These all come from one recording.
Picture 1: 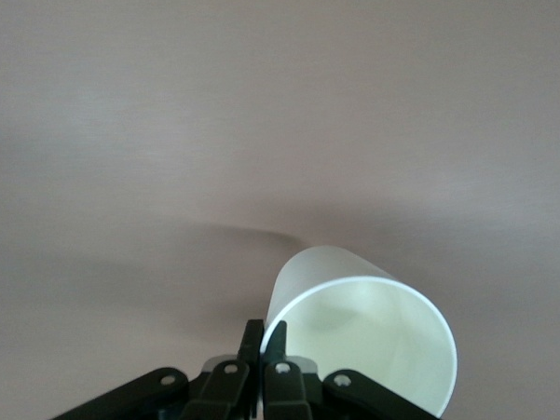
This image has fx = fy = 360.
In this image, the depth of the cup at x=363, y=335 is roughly 194 mm.
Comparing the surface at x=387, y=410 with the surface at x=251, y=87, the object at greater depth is the surface at x=251, y=87.
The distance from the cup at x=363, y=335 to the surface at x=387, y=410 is 102 mm.
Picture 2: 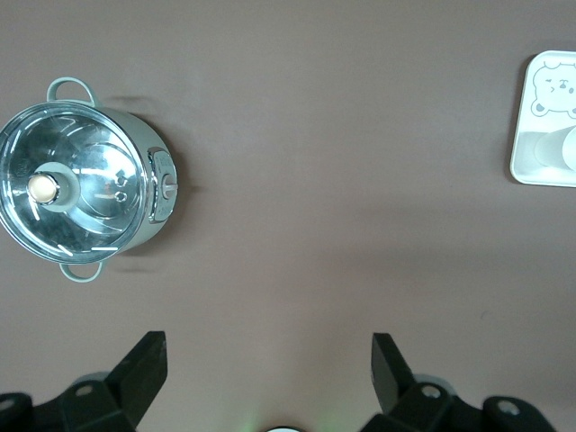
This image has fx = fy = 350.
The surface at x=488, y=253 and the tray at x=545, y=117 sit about 255 mm from each other.
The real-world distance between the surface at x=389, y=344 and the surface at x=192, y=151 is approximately 568 mm.
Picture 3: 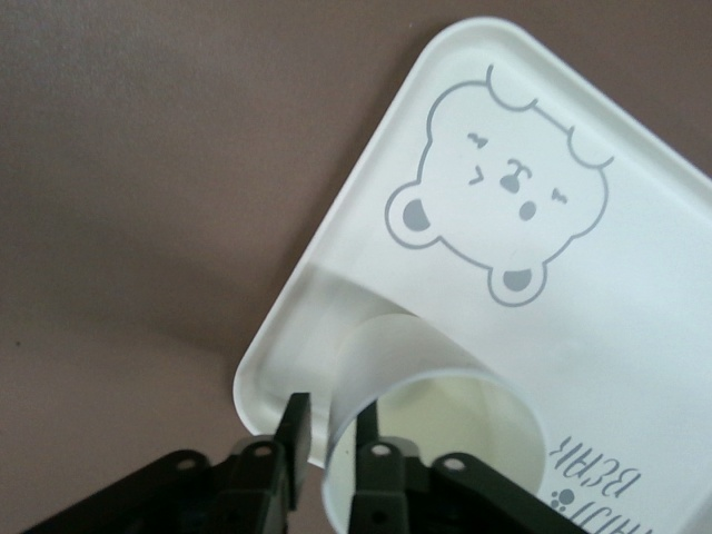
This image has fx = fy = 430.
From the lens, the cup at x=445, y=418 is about 202 mm away.
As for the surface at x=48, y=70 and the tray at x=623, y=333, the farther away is the tray at x=623, y=333.
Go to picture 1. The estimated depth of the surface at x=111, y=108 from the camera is 229 mm.
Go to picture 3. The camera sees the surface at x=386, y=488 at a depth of 99 mm.
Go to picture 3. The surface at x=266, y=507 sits 88 mm from the camera.
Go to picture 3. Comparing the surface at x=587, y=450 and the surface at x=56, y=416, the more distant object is the surface at x=587, y=450.
